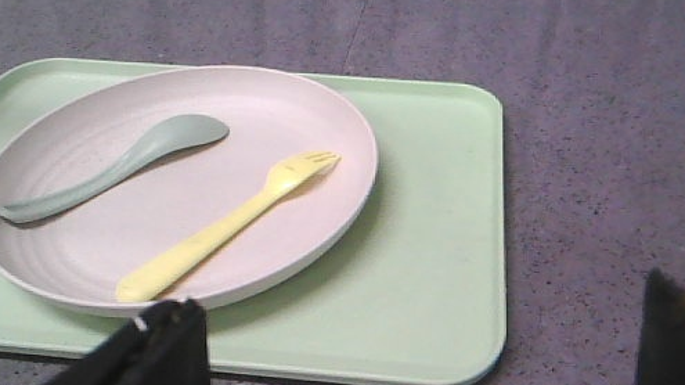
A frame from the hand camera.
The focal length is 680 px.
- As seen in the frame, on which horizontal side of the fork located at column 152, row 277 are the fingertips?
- Right.
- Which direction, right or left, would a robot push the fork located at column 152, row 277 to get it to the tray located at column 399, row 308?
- Right.
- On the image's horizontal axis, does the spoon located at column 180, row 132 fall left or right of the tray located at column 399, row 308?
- Left.
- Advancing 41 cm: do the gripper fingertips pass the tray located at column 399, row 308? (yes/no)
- Yes.
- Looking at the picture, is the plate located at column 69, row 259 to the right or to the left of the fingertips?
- Left.
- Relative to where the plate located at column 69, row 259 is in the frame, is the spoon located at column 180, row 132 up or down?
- Up.
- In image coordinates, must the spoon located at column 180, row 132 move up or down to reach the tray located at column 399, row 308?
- Down.
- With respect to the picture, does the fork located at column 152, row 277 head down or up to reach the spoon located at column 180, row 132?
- Up.
